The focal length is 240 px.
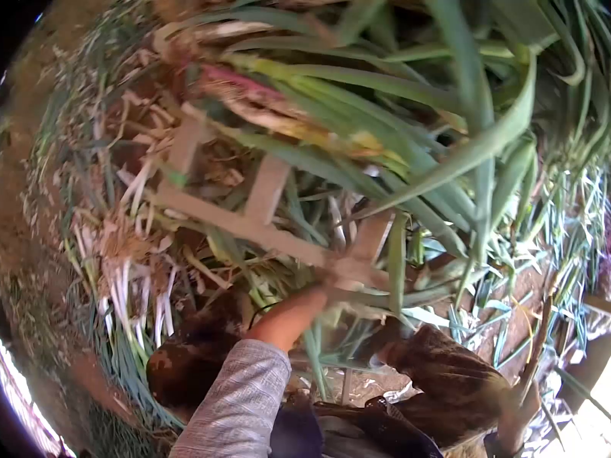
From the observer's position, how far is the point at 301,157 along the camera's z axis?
0.32m

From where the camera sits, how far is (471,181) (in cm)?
19.3

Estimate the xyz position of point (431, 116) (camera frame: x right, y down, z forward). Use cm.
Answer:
(14.3, -13.3, 22.0)

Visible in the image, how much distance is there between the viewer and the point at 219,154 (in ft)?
2.04

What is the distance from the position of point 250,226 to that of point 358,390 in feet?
2.49

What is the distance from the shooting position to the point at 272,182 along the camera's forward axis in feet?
1.09

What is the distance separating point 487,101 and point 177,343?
1.577 feet

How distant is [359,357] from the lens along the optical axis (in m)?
0.66

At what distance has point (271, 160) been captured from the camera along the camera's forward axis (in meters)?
0.33

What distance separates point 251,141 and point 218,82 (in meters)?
0.11

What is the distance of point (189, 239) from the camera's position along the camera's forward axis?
71.0 cm

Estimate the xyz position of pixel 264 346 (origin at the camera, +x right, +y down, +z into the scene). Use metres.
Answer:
(-0.058, 0.157, 0.284)

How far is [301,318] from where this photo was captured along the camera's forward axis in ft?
1.28

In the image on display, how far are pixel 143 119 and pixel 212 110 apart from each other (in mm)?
574

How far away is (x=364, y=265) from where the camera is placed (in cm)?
33.8

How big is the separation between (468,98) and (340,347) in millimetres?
736

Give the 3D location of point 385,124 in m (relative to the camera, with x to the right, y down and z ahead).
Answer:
(0.087, -0.117, 0.231)

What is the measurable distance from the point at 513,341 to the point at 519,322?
0.10 m
